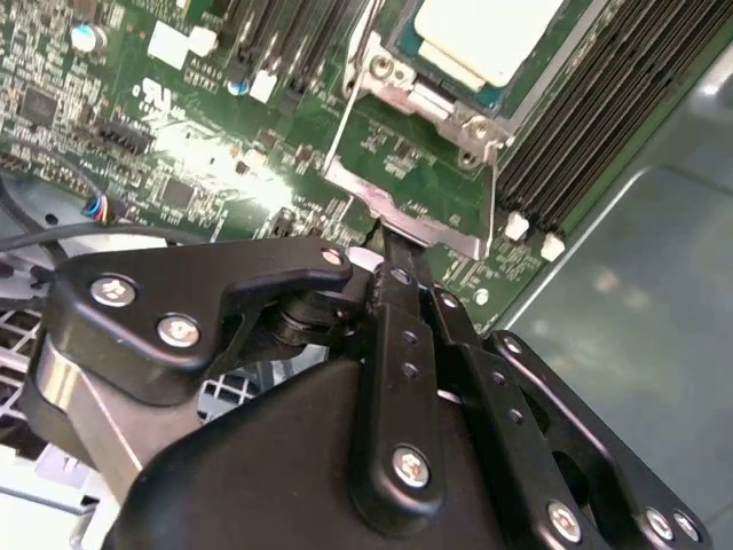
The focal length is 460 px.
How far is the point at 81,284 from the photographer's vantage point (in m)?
0.067

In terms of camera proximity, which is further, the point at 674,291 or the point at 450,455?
the point at 674,291

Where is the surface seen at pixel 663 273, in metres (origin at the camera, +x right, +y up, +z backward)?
(0.107, 0.000, -0.160)

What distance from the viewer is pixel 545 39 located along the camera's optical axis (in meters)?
0.170

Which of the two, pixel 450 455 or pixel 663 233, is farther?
pixel 663 233

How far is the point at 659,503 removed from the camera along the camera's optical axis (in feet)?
0.277

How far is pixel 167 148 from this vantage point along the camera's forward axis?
0.184 m

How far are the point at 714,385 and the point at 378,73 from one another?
0.487 feet

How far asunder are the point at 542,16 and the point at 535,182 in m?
0.064

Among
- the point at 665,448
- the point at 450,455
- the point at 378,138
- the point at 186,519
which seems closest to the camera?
the point at 186,519

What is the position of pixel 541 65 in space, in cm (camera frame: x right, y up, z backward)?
(6.8, 8.0, -17.4)

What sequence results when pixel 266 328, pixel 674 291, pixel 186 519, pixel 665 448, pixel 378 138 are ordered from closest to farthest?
pixel 186 519, pixel 266 328, pixel 665 448, pixel 674 291, pixel 378 138

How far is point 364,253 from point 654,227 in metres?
0.116

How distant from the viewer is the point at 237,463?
5.8 centimetres

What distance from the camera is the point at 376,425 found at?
6.6 centimetres

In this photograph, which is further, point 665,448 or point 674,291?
point 674,291

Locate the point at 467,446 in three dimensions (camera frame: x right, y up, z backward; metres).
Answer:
(0.019, -0.031, -0.082)

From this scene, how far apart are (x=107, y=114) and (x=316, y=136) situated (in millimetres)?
82

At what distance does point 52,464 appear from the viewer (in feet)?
0.531

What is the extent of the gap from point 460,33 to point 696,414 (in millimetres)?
144

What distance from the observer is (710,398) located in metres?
0.128

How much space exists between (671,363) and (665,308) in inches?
0.80

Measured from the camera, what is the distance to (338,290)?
116 millimetres
